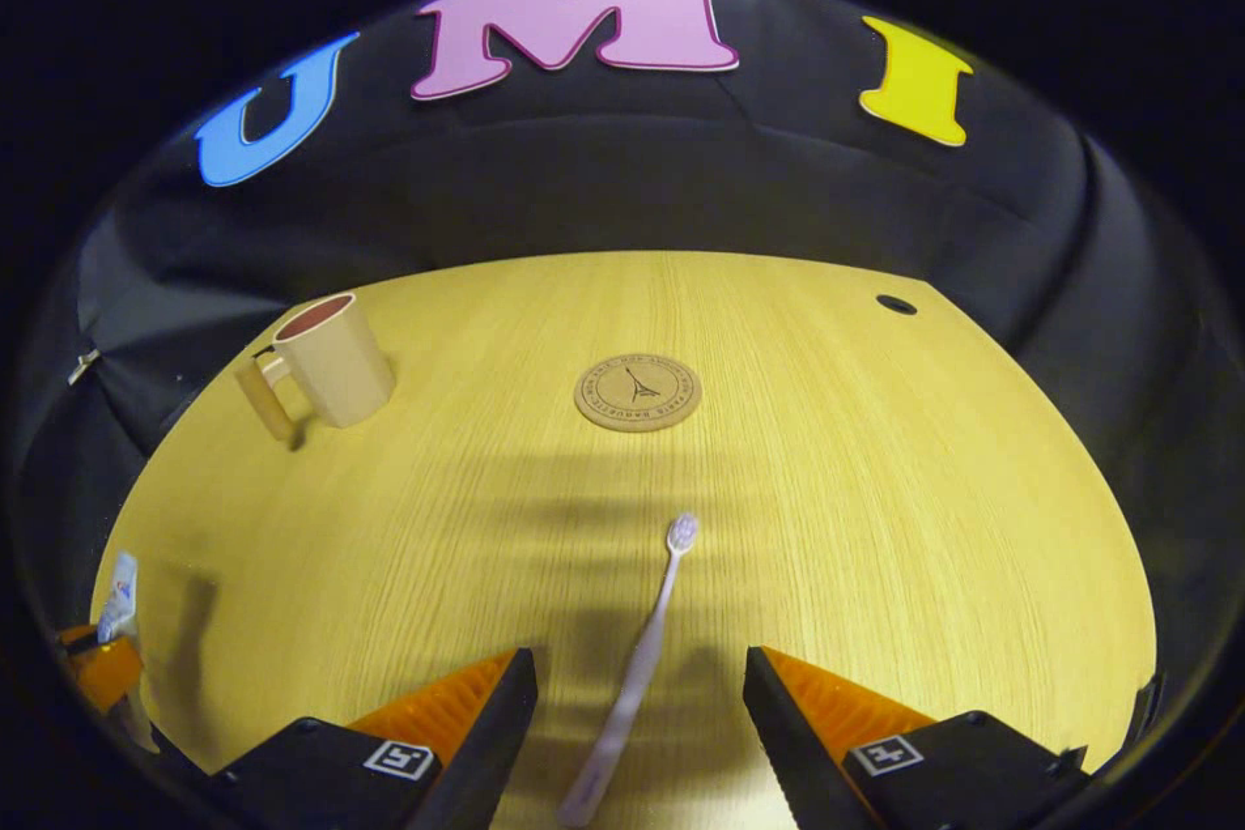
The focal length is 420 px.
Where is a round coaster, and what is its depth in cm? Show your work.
Location: (640, 388)
Opposite edges: (576, 393), (700, 393)
Span in the image = 700 - 576 = 124 px
True span: about 9.5 cm
Depth = focal length * true span / span in the image = 420 * 9.5 / 124 = 32.2 cm
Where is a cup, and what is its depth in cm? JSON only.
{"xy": [326, 352], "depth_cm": 24.1}
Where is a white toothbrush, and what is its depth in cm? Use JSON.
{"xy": [587, 790], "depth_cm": 13.7}
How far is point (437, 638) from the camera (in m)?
0.194
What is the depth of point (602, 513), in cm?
24.5
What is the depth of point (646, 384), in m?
0.319
